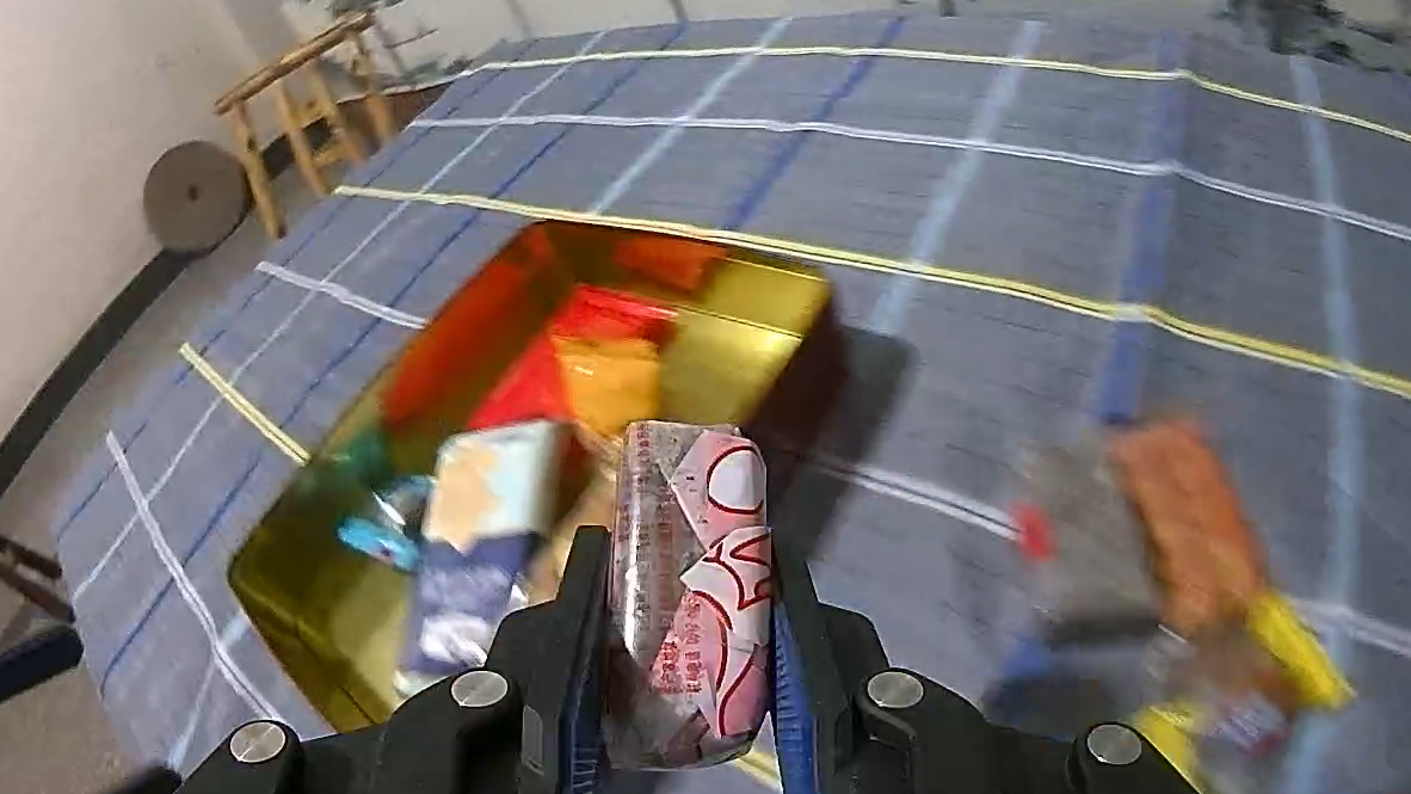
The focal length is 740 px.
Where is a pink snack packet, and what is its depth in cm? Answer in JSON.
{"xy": [688, 662], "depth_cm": 8.9}
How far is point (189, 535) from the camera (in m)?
0.370
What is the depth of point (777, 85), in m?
0.488
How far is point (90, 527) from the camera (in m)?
0.420
